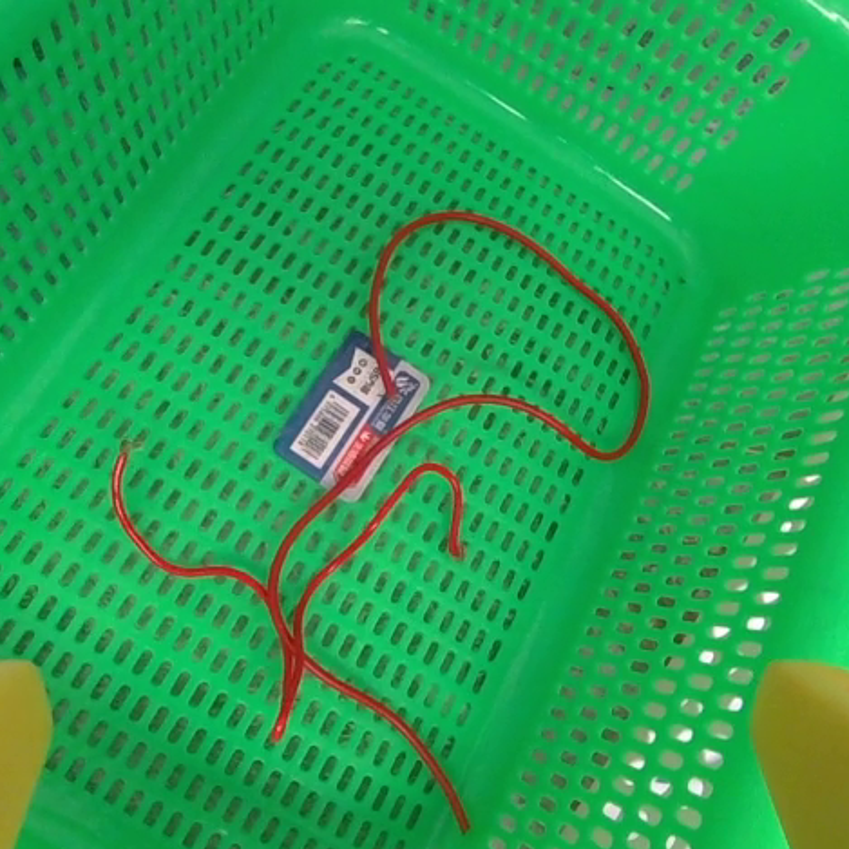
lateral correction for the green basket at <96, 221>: left
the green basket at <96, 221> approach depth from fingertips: 166 millimeters
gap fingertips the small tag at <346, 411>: 162 millimeters
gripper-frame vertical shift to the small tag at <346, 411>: down: 28 millimeters
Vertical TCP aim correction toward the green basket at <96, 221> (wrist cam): up
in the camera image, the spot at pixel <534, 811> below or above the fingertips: below
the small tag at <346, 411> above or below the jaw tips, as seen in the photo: above
